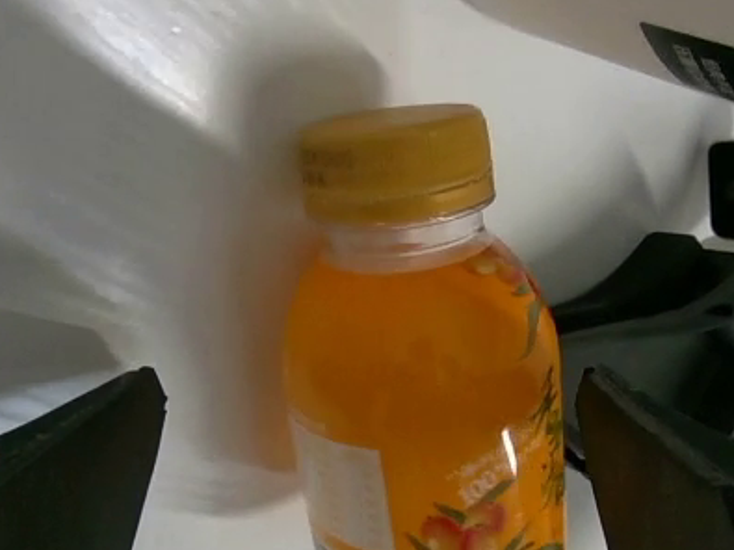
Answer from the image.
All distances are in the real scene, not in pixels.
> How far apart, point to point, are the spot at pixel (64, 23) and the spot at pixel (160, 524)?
roughly 11.9 centimetres
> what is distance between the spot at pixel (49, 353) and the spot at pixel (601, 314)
roughly 18.5 centimetres
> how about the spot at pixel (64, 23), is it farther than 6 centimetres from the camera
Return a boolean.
true
